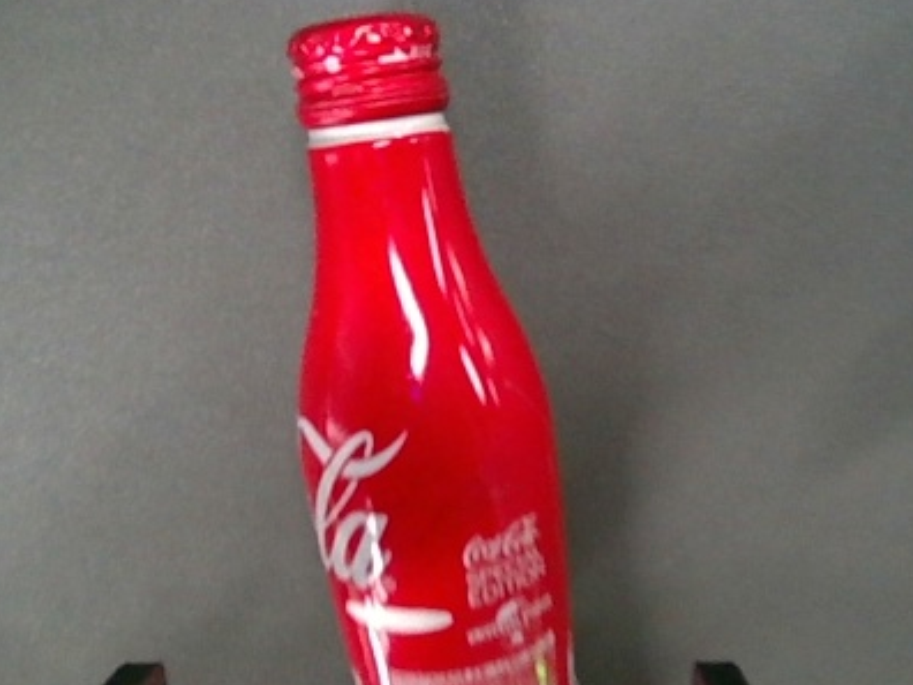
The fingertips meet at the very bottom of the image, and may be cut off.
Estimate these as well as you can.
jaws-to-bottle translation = right by 1 millimetre, up by 43 millimetres and forward by 9 millimetres
